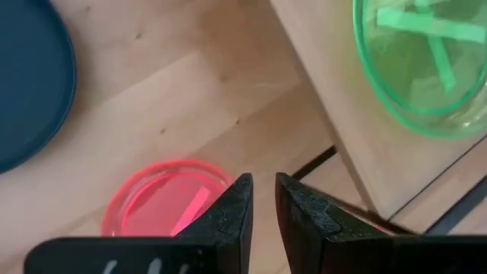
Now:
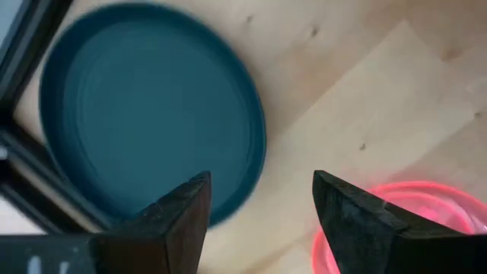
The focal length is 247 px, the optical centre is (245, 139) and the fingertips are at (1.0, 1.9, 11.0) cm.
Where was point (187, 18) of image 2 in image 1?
out of view
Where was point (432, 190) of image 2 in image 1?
[213, 171]
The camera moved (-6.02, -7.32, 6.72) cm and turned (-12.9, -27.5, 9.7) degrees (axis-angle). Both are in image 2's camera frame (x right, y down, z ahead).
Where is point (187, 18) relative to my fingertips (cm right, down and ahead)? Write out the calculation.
Match in image 1: out of view, so can't triangulate
Estimated depth ≈ 17.7 cm
Right of the camera = (x − centre x) × depth ÷ focal length = (187 − 245) × 17.7 ÷ 247 = -4.2 cm
Down from the camera = (y − centre y) × depth ÷ focal length = (18 − 139) × 17.7 ÷ 247 = -8.7 cm
Offset = (right, down, depth) − fingertips = (-4.2, -8.7, 17.7) − (1.0, 1.9, 11.0) = (-5.2, -10.6, 6.7) cm
Between the fingers? no
